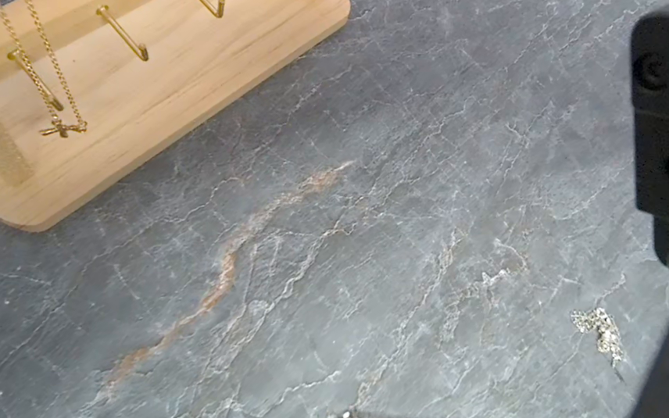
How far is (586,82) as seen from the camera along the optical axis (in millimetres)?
413

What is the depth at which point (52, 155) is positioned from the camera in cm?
30.0

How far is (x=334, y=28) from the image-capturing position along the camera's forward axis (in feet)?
1.203

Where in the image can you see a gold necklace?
[61, 127]

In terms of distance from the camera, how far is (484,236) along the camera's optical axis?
352 millimetres

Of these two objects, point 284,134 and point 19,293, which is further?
point 284,134

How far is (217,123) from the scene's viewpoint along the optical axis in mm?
337

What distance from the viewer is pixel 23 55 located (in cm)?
23.7

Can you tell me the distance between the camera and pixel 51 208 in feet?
0.966

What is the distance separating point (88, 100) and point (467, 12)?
0.279 metres

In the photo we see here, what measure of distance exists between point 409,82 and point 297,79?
0.267 ft

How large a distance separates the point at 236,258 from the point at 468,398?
158mm

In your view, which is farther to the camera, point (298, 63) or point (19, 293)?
point (298, 63)

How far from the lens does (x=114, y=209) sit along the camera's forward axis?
31.1 cm

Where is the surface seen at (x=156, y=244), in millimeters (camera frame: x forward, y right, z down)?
(310, -96, 17)

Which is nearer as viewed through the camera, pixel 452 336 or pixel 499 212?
pixel 452 336

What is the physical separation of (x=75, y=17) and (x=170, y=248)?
0.123 metres

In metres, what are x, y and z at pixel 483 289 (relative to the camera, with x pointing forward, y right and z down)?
(0.340, 0.099, 0.048)
